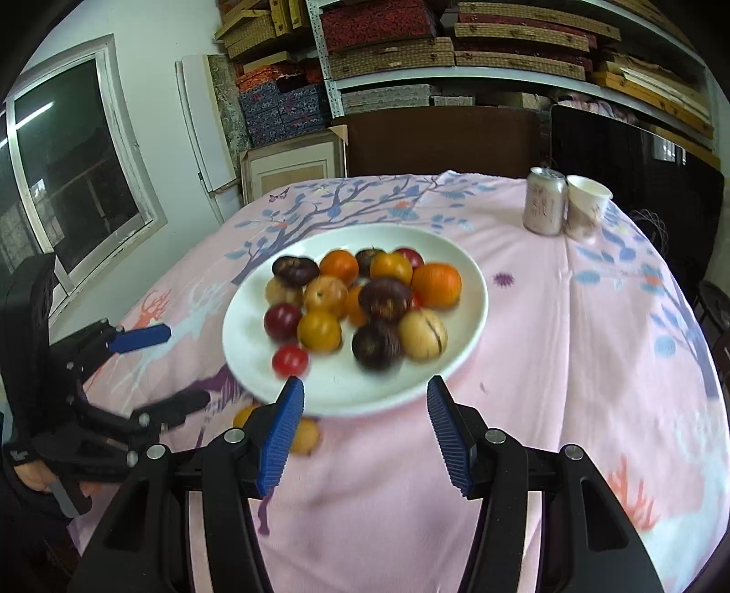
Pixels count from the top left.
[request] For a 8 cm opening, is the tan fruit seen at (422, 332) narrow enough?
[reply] yes
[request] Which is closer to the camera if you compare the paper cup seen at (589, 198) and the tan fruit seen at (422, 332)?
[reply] The tan fruit.
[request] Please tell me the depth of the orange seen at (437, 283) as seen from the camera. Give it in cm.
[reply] The camera is 23.7 cm from the orange seen at (437, 283).
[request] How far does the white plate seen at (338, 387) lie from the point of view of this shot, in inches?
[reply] I'd estimate 8.5 in.
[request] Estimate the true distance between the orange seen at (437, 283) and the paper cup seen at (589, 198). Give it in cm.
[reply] About 26.6 cm.
